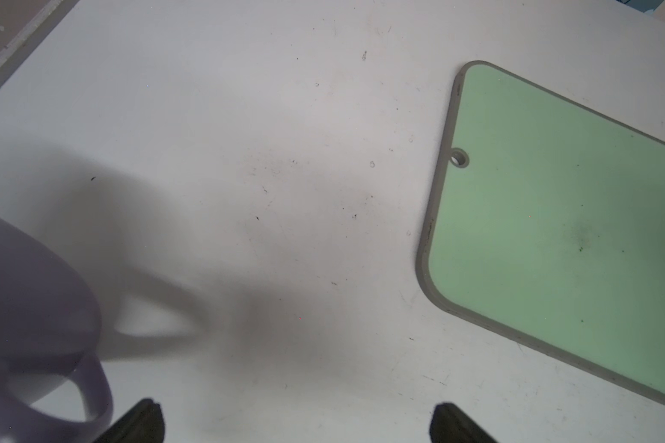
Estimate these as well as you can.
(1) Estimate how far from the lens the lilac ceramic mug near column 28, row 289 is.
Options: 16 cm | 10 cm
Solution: 10 cm
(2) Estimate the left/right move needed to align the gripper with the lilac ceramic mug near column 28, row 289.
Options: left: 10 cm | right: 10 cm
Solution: left: 10 cm
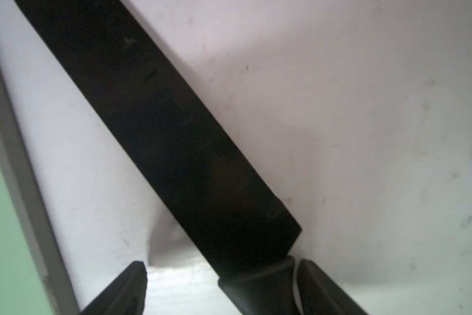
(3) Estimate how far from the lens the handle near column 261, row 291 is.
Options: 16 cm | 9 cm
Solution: 9 cm
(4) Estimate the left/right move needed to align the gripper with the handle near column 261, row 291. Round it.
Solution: right: 2 cm
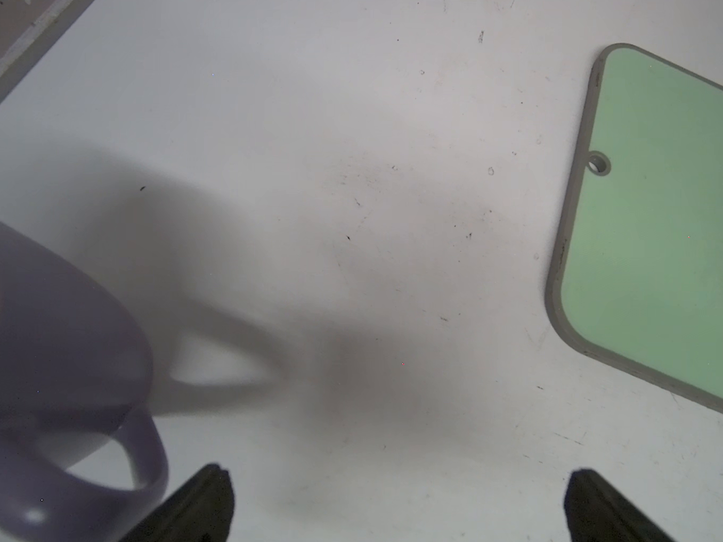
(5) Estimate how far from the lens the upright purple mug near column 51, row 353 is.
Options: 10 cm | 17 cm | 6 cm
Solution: 10 cm
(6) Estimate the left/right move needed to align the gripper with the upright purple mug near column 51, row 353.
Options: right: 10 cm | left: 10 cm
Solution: left: 10 cm
